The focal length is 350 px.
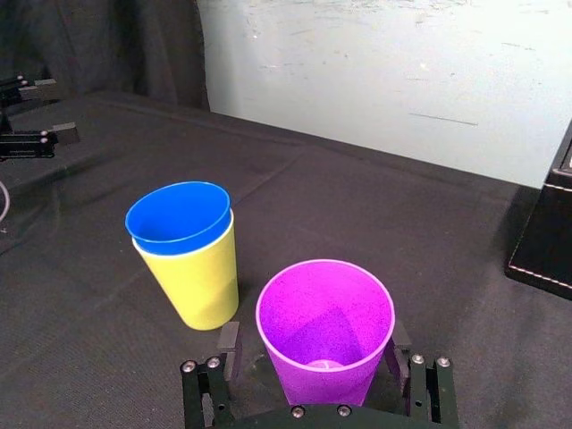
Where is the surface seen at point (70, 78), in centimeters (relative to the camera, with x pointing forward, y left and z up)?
(75.1, 47.2, 30.6)

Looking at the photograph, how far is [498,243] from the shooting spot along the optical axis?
0.306m

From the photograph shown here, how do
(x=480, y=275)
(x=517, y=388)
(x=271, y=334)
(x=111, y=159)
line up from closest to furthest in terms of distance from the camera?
(x=271, y=334), (x=517, y=388), (x=480, y=275), (x=111, y=159)

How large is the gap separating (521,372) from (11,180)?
1.943ft

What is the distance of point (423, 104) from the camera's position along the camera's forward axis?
65.0 centimetres

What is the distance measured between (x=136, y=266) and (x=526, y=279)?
1.055 feet

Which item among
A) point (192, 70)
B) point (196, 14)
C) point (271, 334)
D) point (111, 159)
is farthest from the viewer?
point (192, 70)

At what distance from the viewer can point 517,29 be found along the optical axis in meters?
0.510

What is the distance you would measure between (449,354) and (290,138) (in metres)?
0.363

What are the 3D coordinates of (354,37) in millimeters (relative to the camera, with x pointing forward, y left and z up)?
(669, -124, 350)

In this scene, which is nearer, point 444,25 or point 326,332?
point 326,332

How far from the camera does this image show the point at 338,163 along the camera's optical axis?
1.442 ft

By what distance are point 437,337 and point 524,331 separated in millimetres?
59

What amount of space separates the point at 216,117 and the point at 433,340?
0.495 m

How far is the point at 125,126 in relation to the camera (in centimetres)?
59.7

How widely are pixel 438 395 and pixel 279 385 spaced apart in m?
0.109

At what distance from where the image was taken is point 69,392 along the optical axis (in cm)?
22.4

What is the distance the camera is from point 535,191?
36.2 cm

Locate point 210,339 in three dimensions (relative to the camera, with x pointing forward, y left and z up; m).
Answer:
(0.249, 0.056, -0.085)

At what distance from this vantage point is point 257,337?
0.248 meters

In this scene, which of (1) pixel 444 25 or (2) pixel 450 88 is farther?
(2) pixel 450 88

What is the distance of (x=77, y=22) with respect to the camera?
27.78 inches

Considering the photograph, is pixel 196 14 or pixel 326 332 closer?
pixel 326 332
